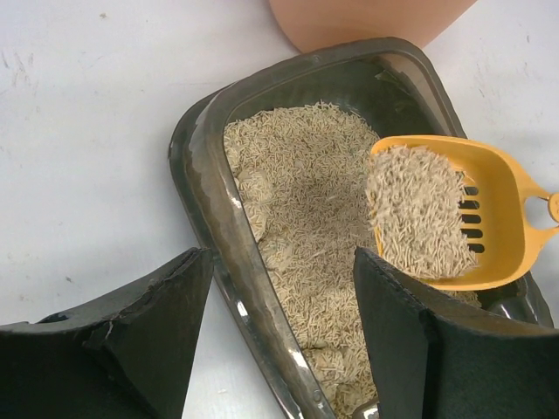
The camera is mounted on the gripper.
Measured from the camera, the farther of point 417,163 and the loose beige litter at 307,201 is the loose beige litter at 307,201.
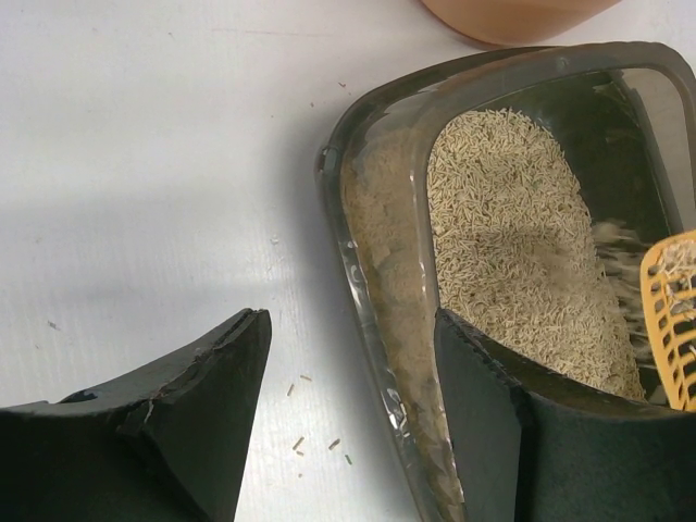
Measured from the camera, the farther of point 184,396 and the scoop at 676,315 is the scoop at 676,315.
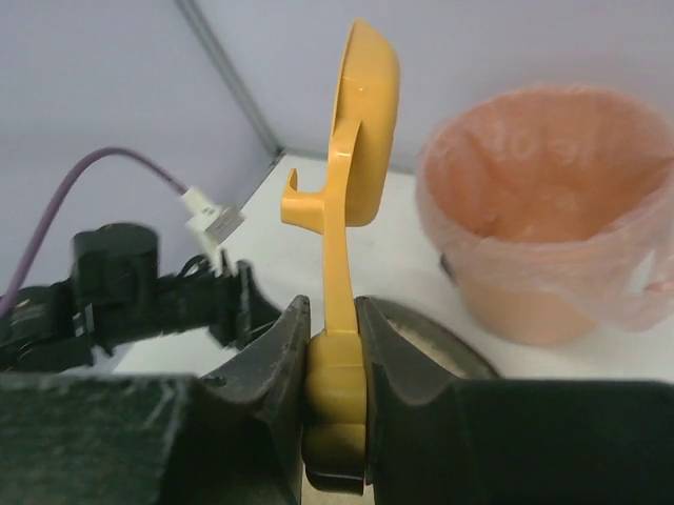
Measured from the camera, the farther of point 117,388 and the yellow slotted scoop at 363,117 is the yellow slotted scoop at 363,117.
